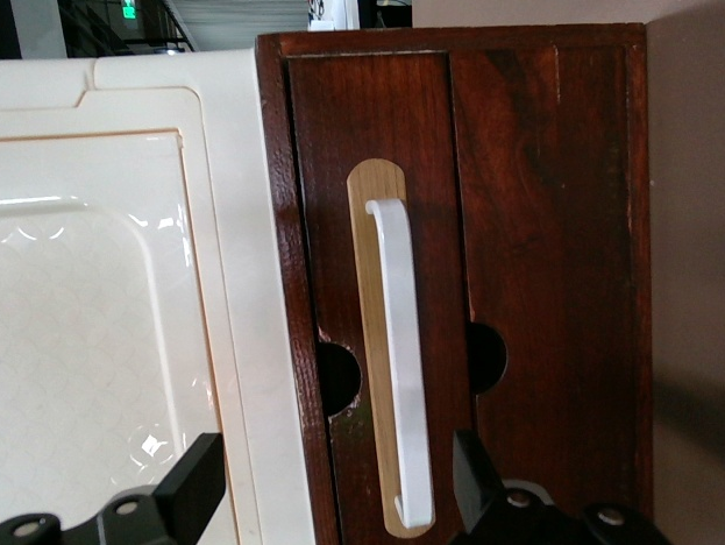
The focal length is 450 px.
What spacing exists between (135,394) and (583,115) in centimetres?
27.1

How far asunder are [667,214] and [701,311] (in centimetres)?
5.3

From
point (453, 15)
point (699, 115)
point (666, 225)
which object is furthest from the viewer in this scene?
point (453, 15)

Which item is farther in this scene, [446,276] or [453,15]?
[453,15]

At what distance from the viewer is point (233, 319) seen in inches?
8.91

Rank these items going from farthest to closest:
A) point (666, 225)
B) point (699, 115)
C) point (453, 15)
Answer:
point (453, 15)
point (666, 225)
point (699, 115)

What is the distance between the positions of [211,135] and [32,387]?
0.151 metres

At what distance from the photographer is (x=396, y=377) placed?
20.4cm

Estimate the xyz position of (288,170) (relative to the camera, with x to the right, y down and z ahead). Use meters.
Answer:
(-0.036, -0.049, 0.219)

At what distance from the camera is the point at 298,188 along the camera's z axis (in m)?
0.224

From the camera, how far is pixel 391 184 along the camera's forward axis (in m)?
0.223

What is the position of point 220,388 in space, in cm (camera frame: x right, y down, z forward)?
(-7.2, 5.9, 23.0)

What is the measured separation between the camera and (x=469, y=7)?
445mm

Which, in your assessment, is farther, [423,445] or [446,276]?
[446,276]

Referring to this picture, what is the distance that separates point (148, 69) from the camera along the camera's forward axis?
208mm

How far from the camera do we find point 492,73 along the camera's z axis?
225mm

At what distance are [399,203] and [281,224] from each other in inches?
2.36

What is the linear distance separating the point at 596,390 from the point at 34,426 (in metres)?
0.299

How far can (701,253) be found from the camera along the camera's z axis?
21.9 centimetres

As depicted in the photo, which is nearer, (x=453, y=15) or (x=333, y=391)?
(x=333, y=391)

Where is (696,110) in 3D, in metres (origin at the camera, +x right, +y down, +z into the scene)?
(0.160, -0.078, 0.214)

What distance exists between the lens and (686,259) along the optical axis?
22.8 centimetres

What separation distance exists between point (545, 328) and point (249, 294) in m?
0.160
